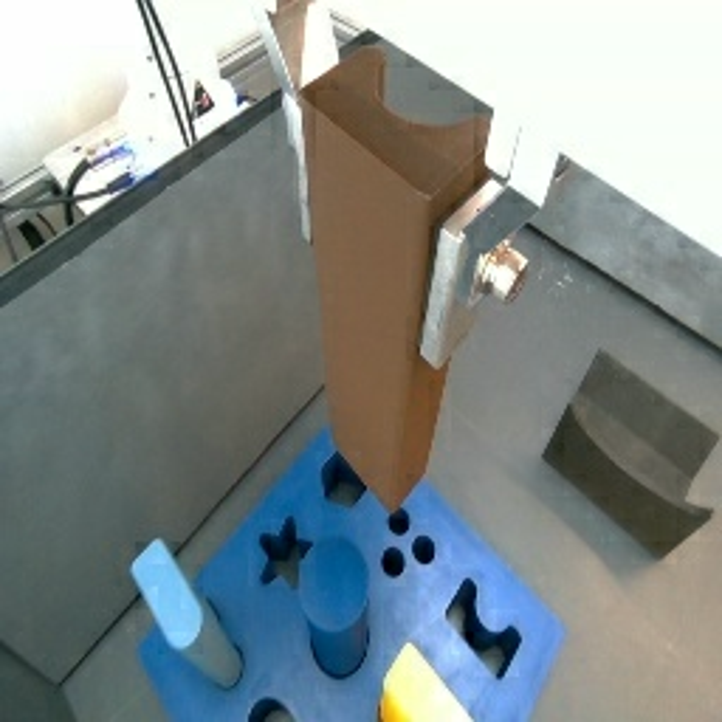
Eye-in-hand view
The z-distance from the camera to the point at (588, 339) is 51.7 centimetres.
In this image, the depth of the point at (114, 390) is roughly 37.5 centimetres.
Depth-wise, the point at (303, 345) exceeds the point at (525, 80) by 39.2 centimetres.
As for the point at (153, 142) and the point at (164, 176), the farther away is the point at (153, 142).
